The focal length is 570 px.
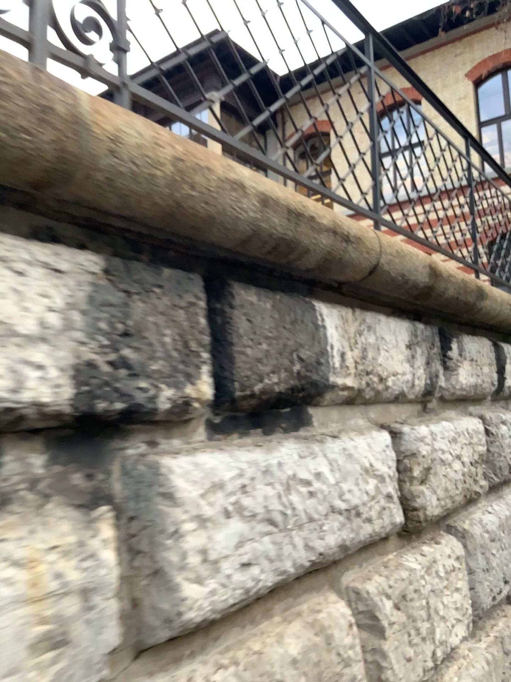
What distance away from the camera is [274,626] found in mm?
1346

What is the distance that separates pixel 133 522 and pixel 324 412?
86cm

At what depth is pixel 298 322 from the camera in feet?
5.33

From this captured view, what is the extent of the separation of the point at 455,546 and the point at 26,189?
6.51 feet

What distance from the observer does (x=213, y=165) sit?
46.8 inches

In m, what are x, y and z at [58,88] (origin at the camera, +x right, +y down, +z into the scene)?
(-0.31, -0.39, 0.90)

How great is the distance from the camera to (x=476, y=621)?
2.29 metres

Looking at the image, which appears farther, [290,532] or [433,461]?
[433,461]

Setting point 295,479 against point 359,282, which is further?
point 359,282

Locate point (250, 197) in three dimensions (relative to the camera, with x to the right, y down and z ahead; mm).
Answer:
(-9, -305, 1278)

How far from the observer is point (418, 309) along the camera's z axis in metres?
2.44

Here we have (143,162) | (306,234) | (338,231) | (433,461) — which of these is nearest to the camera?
(143,162)

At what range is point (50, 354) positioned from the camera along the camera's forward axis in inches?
38.1

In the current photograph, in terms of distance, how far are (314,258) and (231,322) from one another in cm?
36

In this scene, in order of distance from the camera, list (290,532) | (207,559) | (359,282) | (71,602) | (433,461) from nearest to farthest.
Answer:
1. (71,602)
2. (207,559)
3. (290,532)
4. (359,282)
5. (433,461)

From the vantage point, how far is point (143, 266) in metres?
1.19

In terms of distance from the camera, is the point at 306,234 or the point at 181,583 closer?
the point at 181,583

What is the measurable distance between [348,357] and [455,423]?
0.87 m

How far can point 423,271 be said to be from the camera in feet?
7.07

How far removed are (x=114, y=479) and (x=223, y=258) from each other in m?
0.65

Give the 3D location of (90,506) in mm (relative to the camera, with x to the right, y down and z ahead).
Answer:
(-287, 302, 1002)

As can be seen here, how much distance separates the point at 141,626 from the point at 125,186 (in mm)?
799

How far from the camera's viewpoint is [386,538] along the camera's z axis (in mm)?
1956
